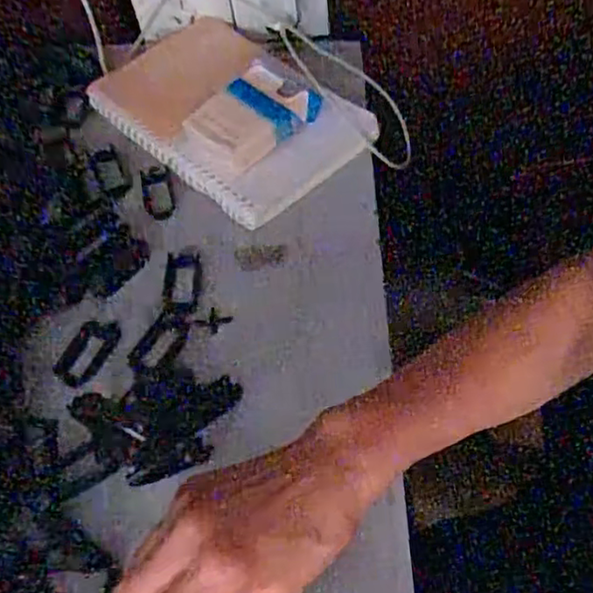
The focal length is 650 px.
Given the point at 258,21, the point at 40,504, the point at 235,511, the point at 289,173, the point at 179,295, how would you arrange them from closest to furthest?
1. the point at 235,511
2. the point at 40,504
3. the point at 179,295
4. the point at 289,173
5. the point at 258,21

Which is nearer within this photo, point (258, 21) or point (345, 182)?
point (345, 182)

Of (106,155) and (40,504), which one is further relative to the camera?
(106,155)

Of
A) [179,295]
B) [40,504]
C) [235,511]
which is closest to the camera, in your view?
[235,511]

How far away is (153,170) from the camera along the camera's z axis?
532 mm

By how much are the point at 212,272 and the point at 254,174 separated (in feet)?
0.289

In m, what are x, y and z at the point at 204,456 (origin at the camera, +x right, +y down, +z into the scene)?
(-0.055, 0.098, 0.392)

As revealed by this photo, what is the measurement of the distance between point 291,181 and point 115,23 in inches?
9.66

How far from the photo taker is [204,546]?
11.00 inches

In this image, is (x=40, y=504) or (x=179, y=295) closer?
(x=40, y=504)

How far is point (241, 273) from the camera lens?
18.65 inches

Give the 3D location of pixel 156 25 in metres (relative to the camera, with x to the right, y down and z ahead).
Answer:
(-0.125, -0.245, 0.637)

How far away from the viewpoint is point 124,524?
37.0 centimetres

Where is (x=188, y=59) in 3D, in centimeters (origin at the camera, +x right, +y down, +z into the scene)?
(-9.3, -20.7, 60.9)

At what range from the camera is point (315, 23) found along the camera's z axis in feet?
2.196

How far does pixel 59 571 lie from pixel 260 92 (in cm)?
36.5

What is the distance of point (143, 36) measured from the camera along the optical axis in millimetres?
634

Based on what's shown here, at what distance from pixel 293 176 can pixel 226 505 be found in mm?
293

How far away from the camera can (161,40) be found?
0.614 m

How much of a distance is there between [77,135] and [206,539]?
0.378 m

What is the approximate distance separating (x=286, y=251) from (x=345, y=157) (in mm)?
99

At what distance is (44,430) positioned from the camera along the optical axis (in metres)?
0.393

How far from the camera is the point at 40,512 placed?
1.193 feet
